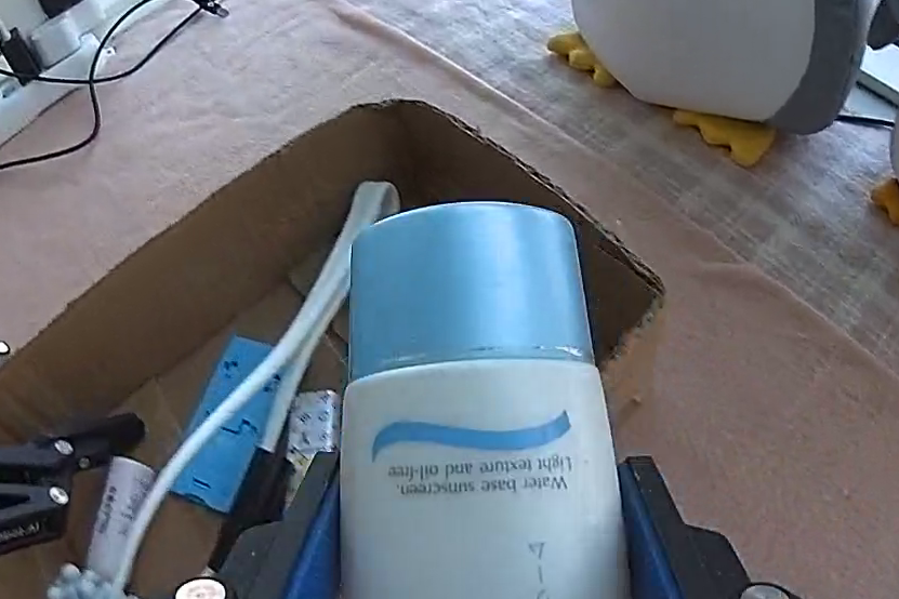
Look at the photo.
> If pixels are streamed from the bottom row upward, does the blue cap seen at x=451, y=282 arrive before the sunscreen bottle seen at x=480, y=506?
No.
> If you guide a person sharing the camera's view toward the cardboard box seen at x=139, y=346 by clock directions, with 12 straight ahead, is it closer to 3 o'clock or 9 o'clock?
9 o'clock.
